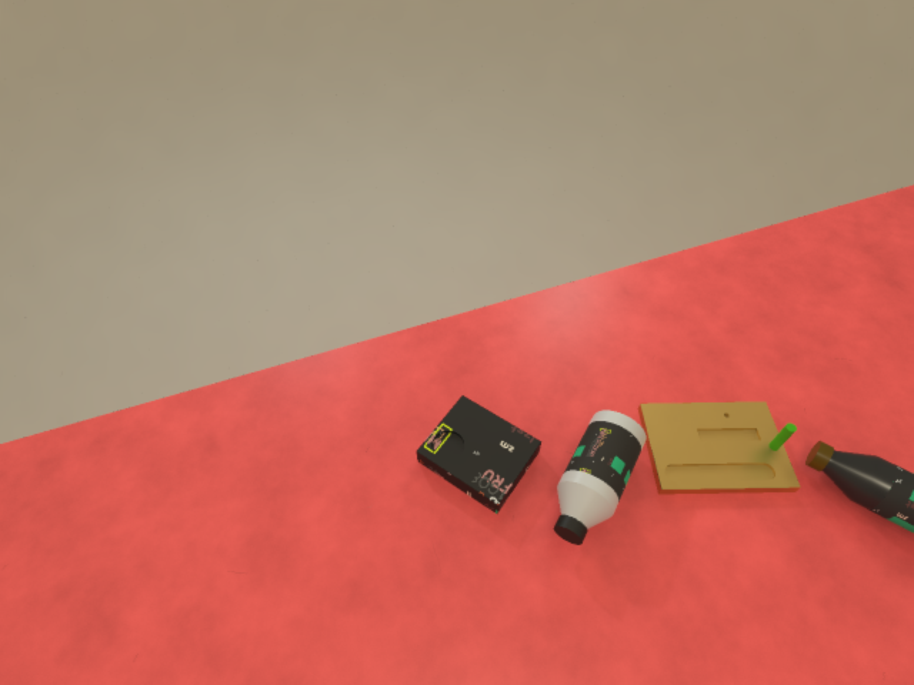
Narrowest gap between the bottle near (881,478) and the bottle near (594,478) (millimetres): 169
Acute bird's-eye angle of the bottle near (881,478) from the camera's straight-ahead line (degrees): 54
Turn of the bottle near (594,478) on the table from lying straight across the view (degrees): 59
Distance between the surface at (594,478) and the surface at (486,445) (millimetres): 121
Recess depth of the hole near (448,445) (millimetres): 5
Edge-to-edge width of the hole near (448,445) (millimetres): 36
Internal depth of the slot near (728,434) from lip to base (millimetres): 4
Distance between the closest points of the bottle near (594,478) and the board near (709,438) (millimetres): 15
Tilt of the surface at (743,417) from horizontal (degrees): 0
